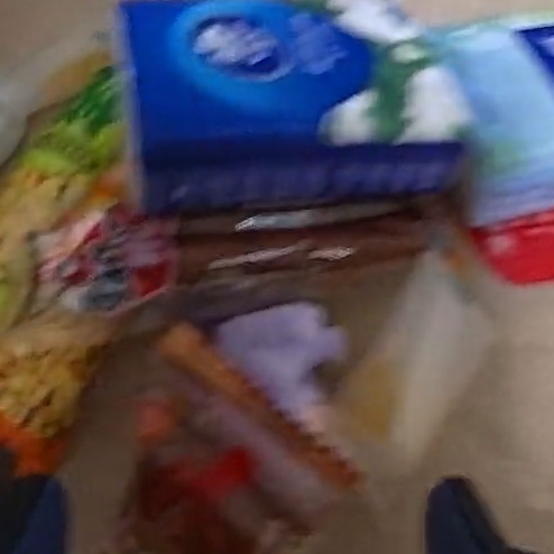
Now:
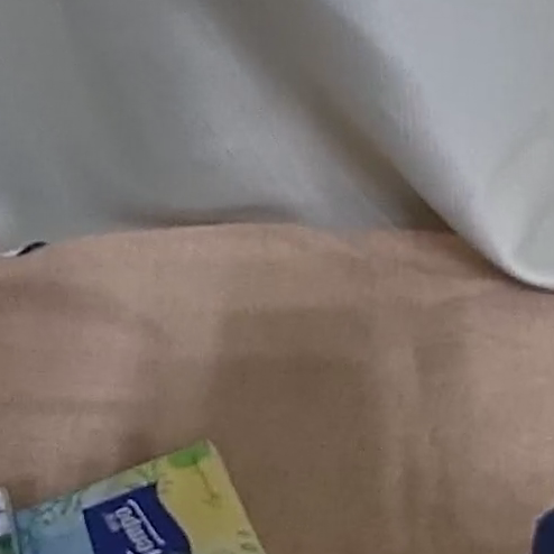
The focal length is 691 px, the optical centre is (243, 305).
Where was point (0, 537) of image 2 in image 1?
[415, 38]
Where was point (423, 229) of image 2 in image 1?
out of view
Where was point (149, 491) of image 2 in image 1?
out of view
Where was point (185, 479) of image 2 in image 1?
out of view
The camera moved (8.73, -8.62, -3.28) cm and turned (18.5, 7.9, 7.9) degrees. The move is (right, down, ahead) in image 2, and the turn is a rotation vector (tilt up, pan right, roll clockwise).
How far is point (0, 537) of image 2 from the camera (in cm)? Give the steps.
Match in image 1: (415, 38)
Lens distortion: too large to triangulate
Estimated depth ≈ 19.5 cm
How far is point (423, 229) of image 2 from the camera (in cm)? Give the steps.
Match in image 1: out of view, so can't triangulate
Estimated depth ≈ 28.5 cm
